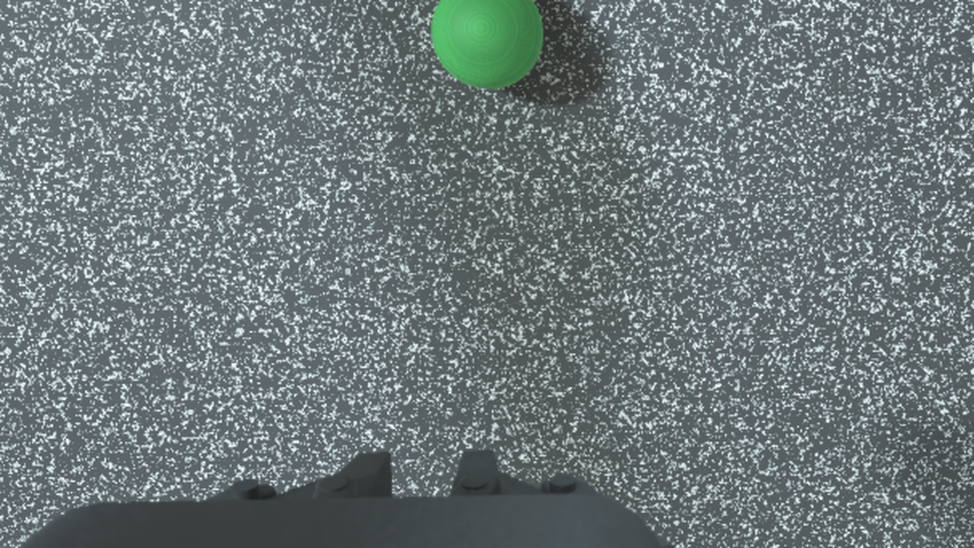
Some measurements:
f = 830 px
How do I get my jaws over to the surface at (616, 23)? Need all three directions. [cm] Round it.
right by 4 cm, then up by 10 cm, then forward by 18 cm
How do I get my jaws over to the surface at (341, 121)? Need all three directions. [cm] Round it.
left by 6 cm, then up by 6 cm, then forward by 17 cm
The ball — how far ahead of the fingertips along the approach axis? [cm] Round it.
14 cm
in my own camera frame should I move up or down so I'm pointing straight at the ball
up
